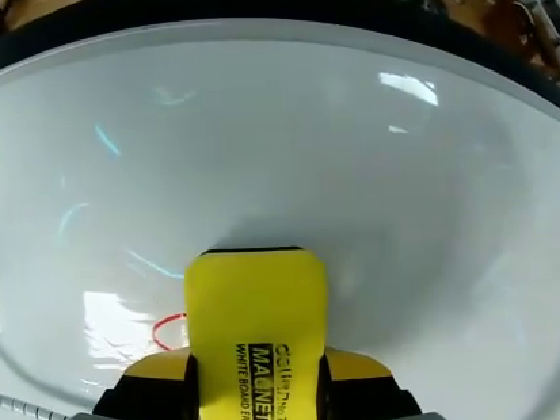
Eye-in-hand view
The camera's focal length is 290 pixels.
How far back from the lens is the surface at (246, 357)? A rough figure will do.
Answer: Estimated at 85mm.
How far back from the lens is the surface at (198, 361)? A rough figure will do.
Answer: Estimated at 84mm.
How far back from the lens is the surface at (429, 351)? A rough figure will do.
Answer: Estimated at 124mm.
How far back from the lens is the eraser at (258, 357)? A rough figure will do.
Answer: Estimated at 86mm.
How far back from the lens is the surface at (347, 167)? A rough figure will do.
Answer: Estimated at 125mm.
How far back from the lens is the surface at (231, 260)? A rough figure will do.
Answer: Estimated at 90mm.
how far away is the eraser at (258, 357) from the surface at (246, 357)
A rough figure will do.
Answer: The distance is about 4mm.
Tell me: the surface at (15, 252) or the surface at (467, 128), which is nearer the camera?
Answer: That's the surface at (15, 252).
